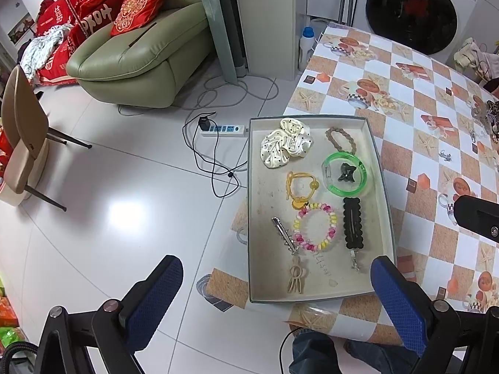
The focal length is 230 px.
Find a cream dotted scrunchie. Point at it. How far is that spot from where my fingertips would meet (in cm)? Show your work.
Where the fingertips would meet: pixel (276, 251), depth ~ 13.1 cm
Cream dotted scrunchie: pixel (285, 141), depth ~ 33.4 cm
Forward = object depth - fingertip depth = 33.4 - 13.1 = 20.3 cm
Right of the fingertips ~ 1.4 cm
Down from the fingertips ~ -11.1 cm
Distance = sqrt(forward**2 + right**2 + down**2) = sqrt(20.3**2 + 1.4**2 + (-11.1)**2) = 23.2 cm
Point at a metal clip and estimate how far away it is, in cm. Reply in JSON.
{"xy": [283, 235], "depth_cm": 32.8}
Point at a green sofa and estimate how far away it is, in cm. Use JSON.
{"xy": [142, 46], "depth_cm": 65.5}
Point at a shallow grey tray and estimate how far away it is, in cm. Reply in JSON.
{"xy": [386, 205], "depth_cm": 32.2}
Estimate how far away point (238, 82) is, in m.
1.19
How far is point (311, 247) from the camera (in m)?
0.32
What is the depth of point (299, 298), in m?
0.30
